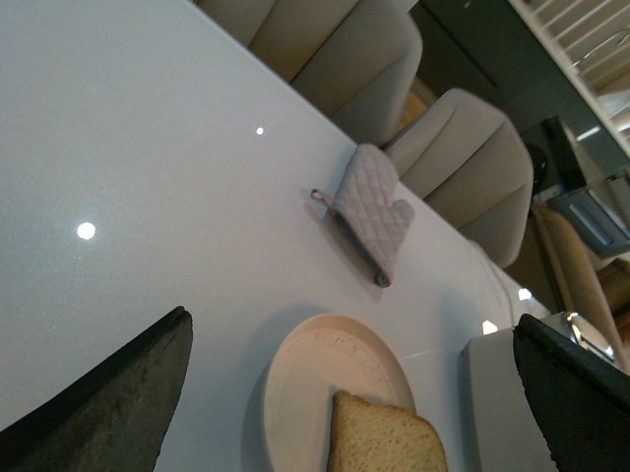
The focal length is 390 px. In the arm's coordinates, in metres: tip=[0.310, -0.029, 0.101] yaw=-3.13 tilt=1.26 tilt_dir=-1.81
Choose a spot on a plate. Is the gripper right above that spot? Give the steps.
Plate: pixel (315, 374)
Going straight down, the gripper lands at: (80, 455)
Offset right in the picture ~ 0.201 m
Offset up in the picture ~ 0.099 m
Picture right, in the arm's axes = (cos(yaw), sin(yaw)) = (cos(-3.13), sin(-3.13)) = (-1.000, -0.012)
Picture up, in the arm's axes = (-sin(yaw), cos(yaw)) = (0.012, -1.000)
Move = offset right * picture right + offset up * picture up = 0.201 * (-1.000, -0.012) + 0.099 * (0.012, -1.000) = (-0.200, -0.101) m
Target = tip + move = (0.310, -0.029) + (-0.200, -0.101) = (0.110, -0.130) m
Distance to move = sqrt((-0.200)**2 + (-0.101)**2) = 0.224 m
Lined up (within 0.02 m)? 0.224 >= 0.02, so no
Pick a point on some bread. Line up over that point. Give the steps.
Bread: pixel (384, 437)
Going straight down, the gripper lands at: (80, 455)
Offset right in the picture ~ 0.272 m
Offset up in the picture ~ 0.041 m
Picture right, in the arm's axes = (cos(yaw), sin(yaw)) = (cos(-3.13), sin(-3.13)) = (-1.000, -0.012)
Picture up, in the arm's axes = (-sin(yaw), cos(yaw)) = (0.012, -1.000)
Move = offset right * picture right + offset up * picture up = 0.272 * (-1.000, -0.012) + 0.041 * (0.012, -1.000) = (-0.272, -0.044) m
Target = tip + move = (0.310, -0.029) + (-0.272, -0.044) = (0.038, -0.073) m
Distance to move = sqrt((-0.272)**2 + (-0.044)**2) = 0.276 m
Already lined up (within 0.02 m)? 0.276 >= 0.02, so no
